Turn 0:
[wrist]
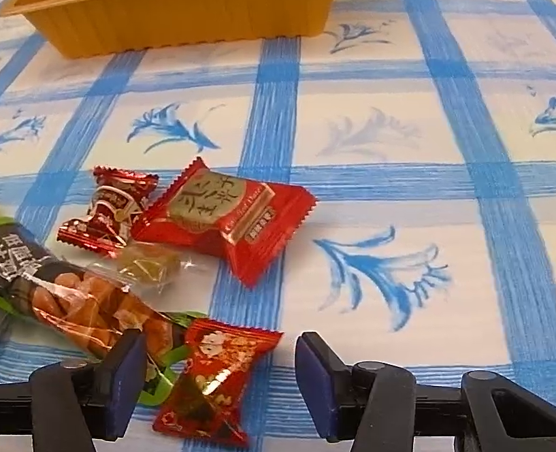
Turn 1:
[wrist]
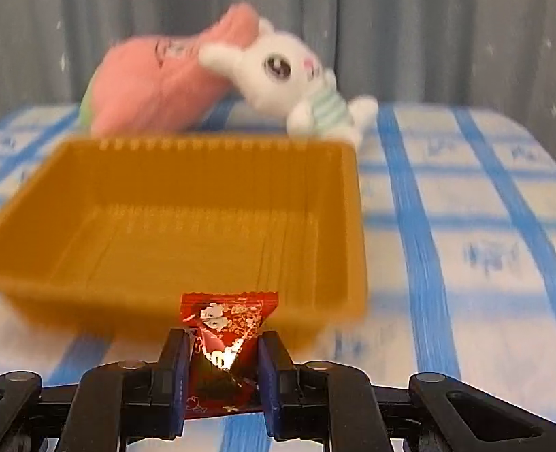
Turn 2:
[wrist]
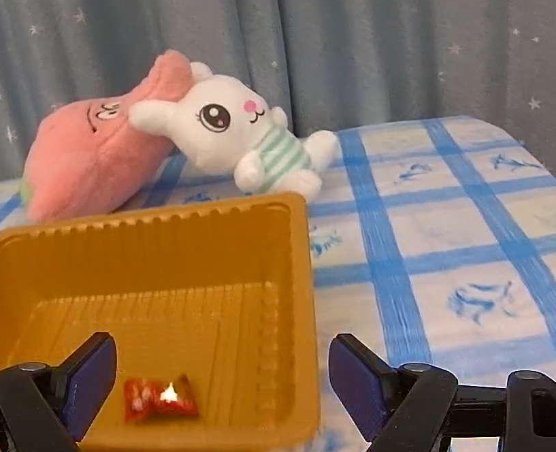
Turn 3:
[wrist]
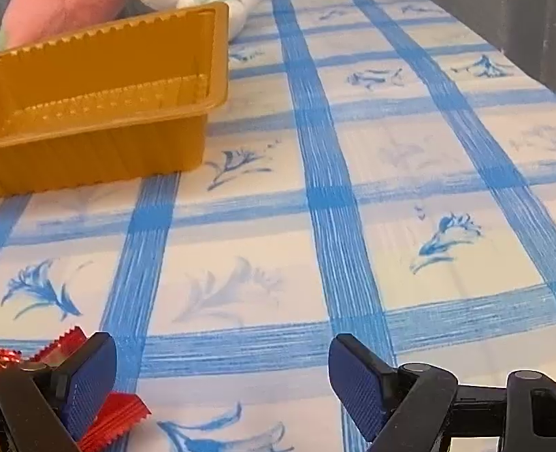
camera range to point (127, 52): 456 millimeters
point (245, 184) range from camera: 336 millimeters
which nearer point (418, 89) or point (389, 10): point (418, 89)
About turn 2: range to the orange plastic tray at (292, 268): 309 millimeters
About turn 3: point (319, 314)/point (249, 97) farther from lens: point (249, 97)
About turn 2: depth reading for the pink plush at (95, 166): 479 millimeters
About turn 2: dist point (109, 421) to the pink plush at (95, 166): 271 millimeters
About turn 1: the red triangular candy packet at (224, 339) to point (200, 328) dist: 8 millimeters
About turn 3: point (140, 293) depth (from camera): 264 millimeters
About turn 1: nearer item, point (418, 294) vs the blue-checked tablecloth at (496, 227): point (418, 294)
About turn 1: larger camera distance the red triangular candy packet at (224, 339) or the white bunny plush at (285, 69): the white bunny plush
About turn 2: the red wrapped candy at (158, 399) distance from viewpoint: 294 millimeters
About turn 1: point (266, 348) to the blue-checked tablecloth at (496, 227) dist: 380 millimeters
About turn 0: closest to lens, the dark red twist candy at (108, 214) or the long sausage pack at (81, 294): the long sausage pack
